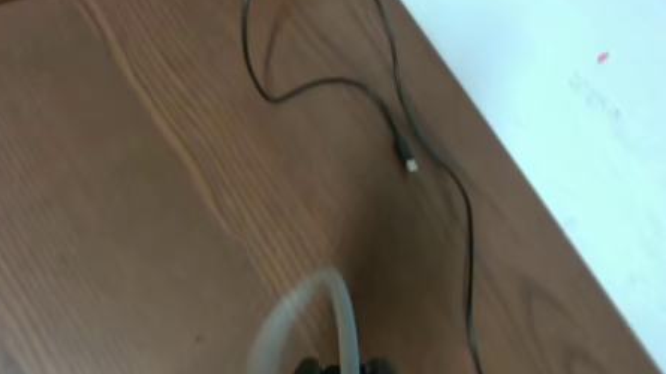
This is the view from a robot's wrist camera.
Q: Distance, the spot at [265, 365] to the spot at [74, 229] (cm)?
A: About 20.3 cm.
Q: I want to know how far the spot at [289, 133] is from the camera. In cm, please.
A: About 51.9 cm.
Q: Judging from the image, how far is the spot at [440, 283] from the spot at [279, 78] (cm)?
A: About 28.3 cm.
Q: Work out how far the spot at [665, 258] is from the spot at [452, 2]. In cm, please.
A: About 37.2 cm.
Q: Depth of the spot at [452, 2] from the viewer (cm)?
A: About 58.1 cm.
